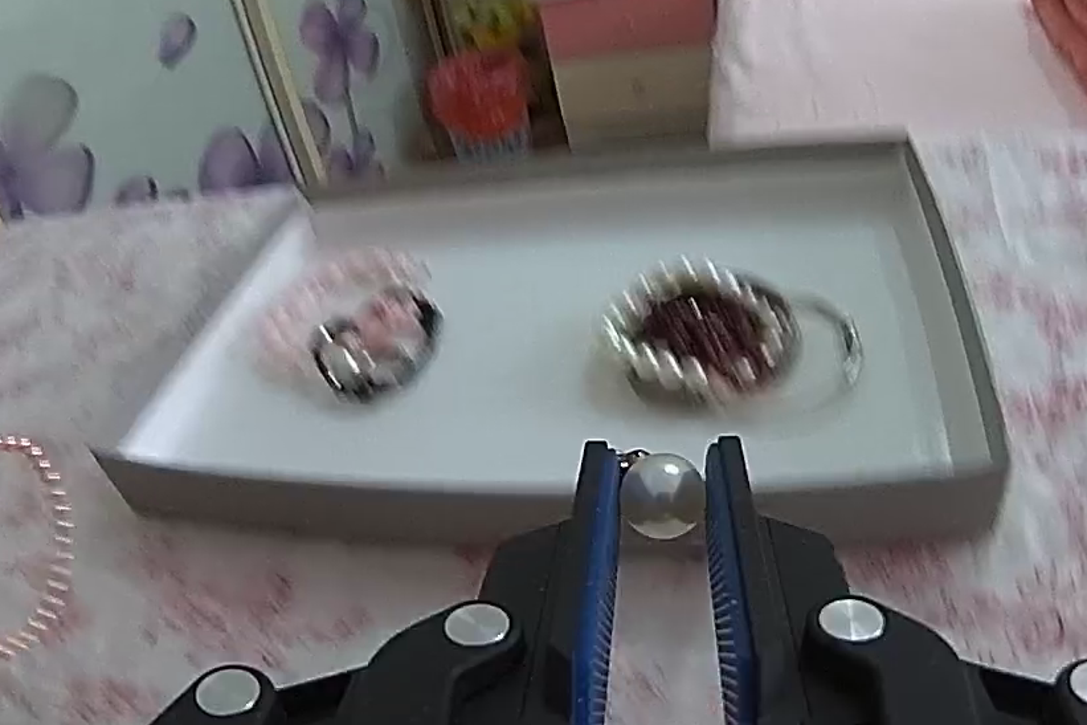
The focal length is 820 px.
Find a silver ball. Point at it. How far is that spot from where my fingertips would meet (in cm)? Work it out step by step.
Where the fingertips would meet: pixel (670, 485), depth ~ 12.9 cm
Silver ball: pixel (661, 491), depth ~ 12.0 cm
Forward = object depth - fingertip depth = 12.0 - 12.9 = -0.9 cm
Right of the fingertips ~ -0.1 cm
Down from the fingertips ~ -0.2 cm
Straight-line distance = sqrt(forward**2 + right**2 + down**2) = sqrt((-0.9)**2 + (-0.1)**2 + (-0.2)**2) = 0.9 cm
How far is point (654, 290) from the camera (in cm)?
32.6
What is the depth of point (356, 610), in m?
0.232
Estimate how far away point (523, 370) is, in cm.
31.9
